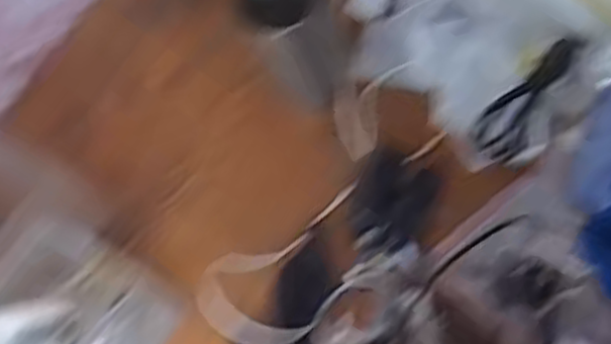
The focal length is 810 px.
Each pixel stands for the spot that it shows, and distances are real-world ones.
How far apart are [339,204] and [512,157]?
14.0 centimetres

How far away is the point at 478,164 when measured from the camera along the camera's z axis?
0.620 metres

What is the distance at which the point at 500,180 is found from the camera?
0.611 metres

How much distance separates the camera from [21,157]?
66.3cm

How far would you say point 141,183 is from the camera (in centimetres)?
74.1

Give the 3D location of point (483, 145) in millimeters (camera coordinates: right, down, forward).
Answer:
(137, -21, 617)

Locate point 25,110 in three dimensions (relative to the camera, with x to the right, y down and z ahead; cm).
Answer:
(-23.1, -5.2, 74.8)

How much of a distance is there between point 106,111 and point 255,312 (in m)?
0.239

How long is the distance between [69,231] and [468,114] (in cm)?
30.9

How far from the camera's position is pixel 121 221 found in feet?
2.070

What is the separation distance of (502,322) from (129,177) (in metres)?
0.351

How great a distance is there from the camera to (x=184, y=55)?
0.738 meters

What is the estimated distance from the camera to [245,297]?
629 millimetres

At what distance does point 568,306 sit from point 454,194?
0.392ft

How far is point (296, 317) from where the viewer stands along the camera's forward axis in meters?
0.638

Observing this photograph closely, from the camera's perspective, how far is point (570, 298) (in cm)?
56.6

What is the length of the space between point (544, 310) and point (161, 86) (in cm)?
39.1

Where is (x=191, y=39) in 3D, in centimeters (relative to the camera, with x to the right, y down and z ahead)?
(-9.4, -11.3, 72.9)
